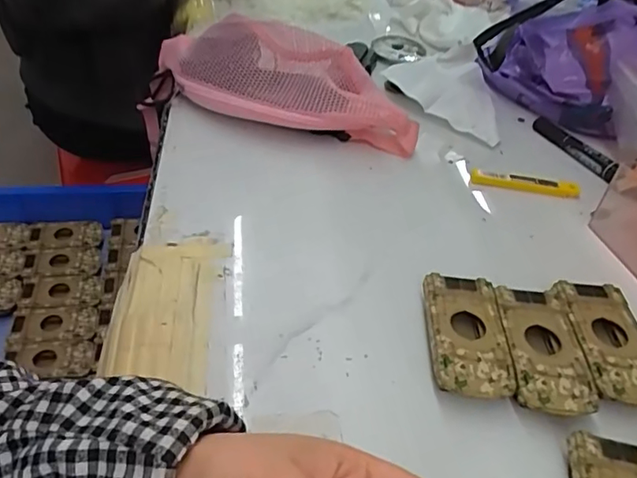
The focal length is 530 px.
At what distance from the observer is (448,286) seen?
1.329 ft

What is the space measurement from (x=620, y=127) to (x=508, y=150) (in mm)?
117

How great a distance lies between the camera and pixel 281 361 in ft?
1.22

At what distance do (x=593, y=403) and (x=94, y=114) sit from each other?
2.646ft

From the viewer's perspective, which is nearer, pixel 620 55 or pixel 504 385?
pixel 504 385

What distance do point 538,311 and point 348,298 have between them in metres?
0.14

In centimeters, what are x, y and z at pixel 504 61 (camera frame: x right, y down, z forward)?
(22.9, -22.1, 66.6)

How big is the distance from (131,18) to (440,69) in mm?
433

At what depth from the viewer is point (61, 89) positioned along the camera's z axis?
2.686 ft

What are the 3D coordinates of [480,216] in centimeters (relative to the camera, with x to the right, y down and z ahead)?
(15.1, -2.2, 51.0)

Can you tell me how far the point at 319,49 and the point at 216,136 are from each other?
0.497 ft

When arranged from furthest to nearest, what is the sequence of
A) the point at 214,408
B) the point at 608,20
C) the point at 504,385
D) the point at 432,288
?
the point at 608,20 > the point at 432,288 > the point at 504,385 > the point at 214,408

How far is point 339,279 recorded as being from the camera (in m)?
0.43

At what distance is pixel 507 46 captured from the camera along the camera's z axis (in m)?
0.65

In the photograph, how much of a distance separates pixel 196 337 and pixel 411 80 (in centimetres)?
43.2

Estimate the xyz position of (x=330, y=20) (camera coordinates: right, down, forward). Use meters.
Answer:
(0.018, -0.349, 0.834)

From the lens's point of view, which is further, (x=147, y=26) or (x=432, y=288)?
(x=147, y=26)

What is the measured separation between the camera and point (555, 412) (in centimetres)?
34.8

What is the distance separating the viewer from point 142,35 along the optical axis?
0.77 m

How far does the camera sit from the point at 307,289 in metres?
0.42

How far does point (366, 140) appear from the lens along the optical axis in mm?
571

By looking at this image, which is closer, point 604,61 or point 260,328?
point 260,328

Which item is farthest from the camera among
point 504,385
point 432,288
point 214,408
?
point 432,288
